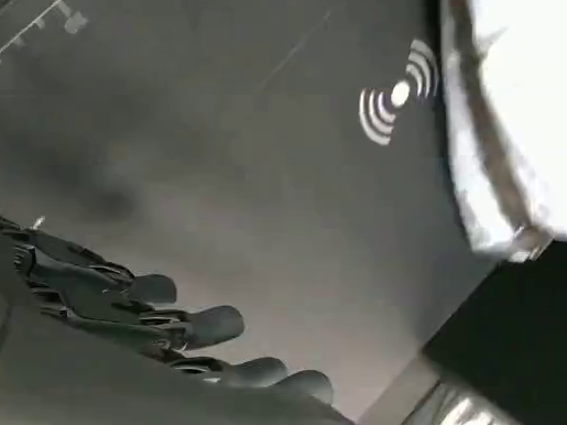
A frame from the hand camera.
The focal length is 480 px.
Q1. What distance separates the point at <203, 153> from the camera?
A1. 22.3 centimetres

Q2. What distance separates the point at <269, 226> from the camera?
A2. 25.6 centimetres

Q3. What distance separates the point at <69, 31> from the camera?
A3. 17.6 centimetres

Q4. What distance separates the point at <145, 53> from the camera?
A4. 19.5 centimetres

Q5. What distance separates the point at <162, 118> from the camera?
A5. 20.7 centimetres

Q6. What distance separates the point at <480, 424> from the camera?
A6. 35.7 centimetres

